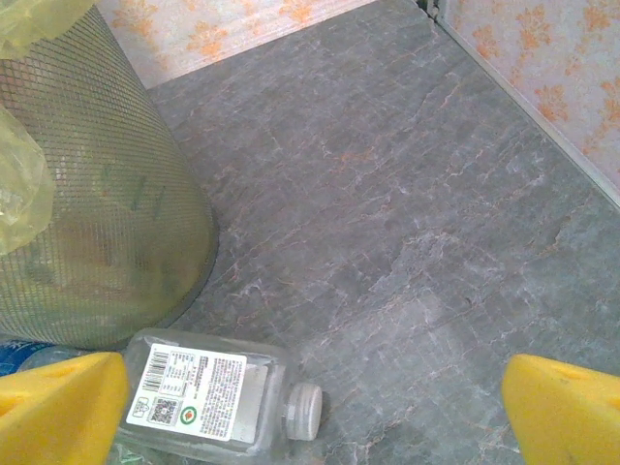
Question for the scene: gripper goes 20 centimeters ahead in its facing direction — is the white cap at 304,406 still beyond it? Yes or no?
No.
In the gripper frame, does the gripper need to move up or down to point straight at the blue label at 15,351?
Down.
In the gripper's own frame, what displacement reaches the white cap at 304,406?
0.7 centimeters left, 16.5 centimeters down and 12.3 centimeters forward.
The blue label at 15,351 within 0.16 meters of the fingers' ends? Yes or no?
No.
